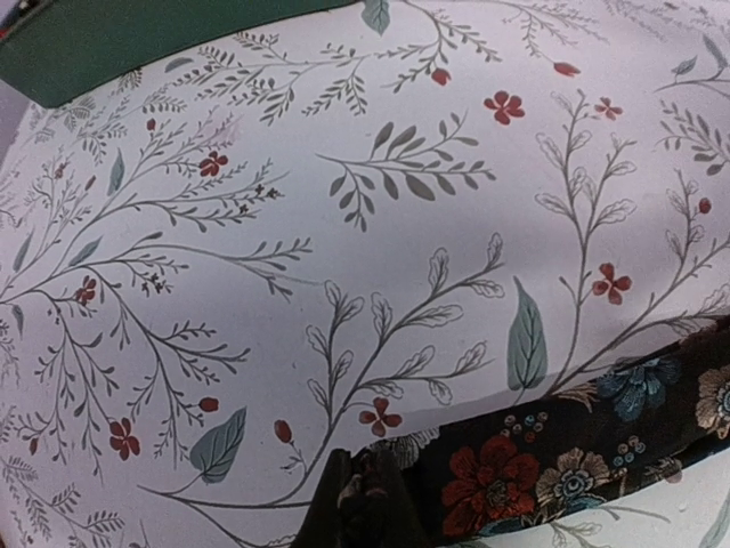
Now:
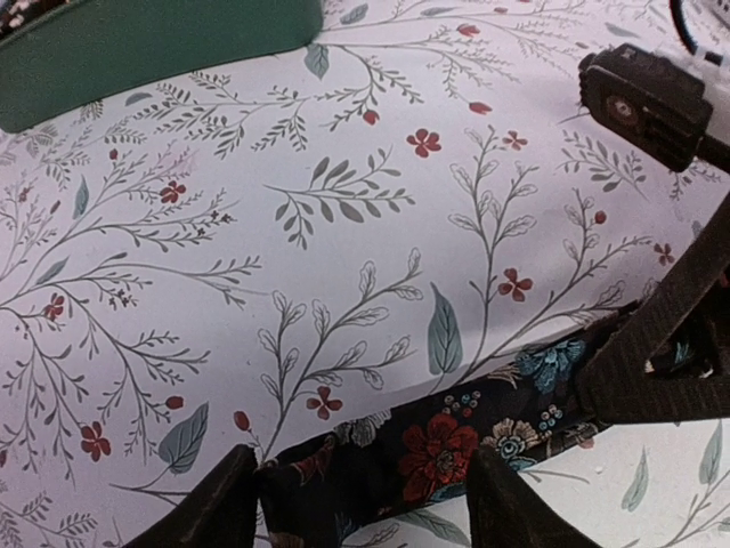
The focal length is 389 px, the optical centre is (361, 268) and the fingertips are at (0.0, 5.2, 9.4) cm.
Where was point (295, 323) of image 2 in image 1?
[351, 320]
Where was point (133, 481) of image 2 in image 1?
[162, 486]
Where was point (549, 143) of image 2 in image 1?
[646, 114]
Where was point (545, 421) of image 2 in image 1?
[622, 456]
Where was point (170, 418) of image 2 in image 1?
[203, 421]
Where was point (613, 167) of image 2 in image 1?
[715, 146]
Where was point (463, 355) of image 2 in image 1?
[548, 368]
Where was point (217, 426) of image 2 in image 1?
[255, 435]
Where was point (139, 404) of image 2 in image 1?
[171, 403]
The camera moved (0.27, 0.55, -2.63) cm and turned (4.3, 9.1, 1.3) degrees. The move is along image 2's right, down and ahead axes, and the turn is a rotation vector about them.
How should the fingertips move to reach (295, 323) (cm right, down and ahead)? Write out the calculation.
Match in image 1: (351, 320)
Lens distortion: small
With the camera's turn undone = (351, 320) rotated by (-4.3, -9.1, -1.3) degrees = (289, 352)
Parallax in y = 352 − 323 = 29 px
Pixels from centre = 352 − 268 = 84 px
Depth = (focal length × move down − pixels from centre × move ahead) / parallax = (389 × 0.55 − 84 × (-2.63)) / 29 = (213.95 − (-220.92)) / 29 = 434.87 / 29 = 15.0 cm
Right of the camera = (x − centre x) × depth / focal length = (295 − 361) × 15.0 / 389 = -2.5 cm
Down from the camera = (y − centre y) × depth / focal length = (323 − 268) × 15.0 / 389 = 2.1 cm
Offset = (right, down, depth) − fingertips = (-2.5, 2.1, 15.0) − (0.0, 5.2, 9.4) = (-2.5, -3.1, 5.6) cm
Would closing now pinch that exact spot? no
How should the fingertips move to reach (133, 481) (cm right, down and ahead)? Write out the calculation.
Match in image 1: (162, 486)
Lens distortion: large, but it has little effect on this depth
With the camera's turn undone = (162, 486) rotated by (-4.3, -9.1, -1.3) degrees = (70, 558)
Parallax in y = 558 − 481 = 77 px
Pixels from centre = 558 − 268 = 290 px
Depth = (focal length × move down − pixels from centre × move ahead) / parallax = (389 × 0.55 − 290 × (-2.63)) / 77 = (213.95 − (-762.7)) / 77 = 976.65 / 77 = 12.7 cm
Right of the camera ≈ -9.5 cm
Down from the camera ≈ 8.9 cm
Offset = (right, down, depth) − fingertips = (-9.5, 8.9, 12.7) − (0.0, 5.2, 9.4) = (-9.5, 3.7, 3.3) cm
Would closing now pinch that exact spot? no
